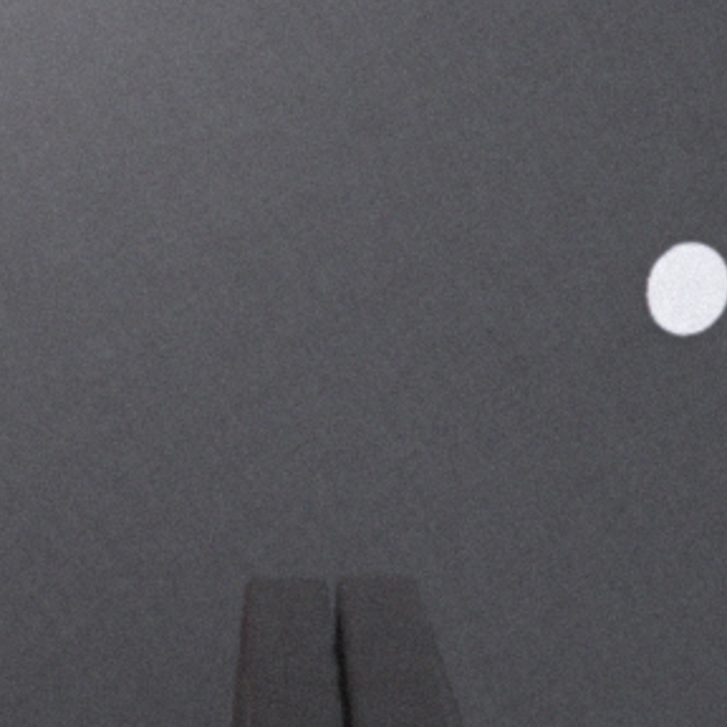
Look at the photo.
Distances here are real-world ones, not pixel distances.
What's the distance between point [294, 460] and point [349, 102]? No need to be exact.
79 millimeters
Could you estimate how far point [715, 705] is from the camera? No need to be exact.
311 millimeters
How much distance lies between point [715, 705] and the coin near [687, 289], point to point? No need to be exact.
110 millimeters
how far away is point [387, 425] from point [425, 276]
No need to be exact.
34 millimeters
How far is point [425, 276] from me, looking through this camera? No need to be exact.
261 millimeters
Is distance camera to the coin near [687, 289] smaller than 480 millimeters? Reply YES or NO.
YES
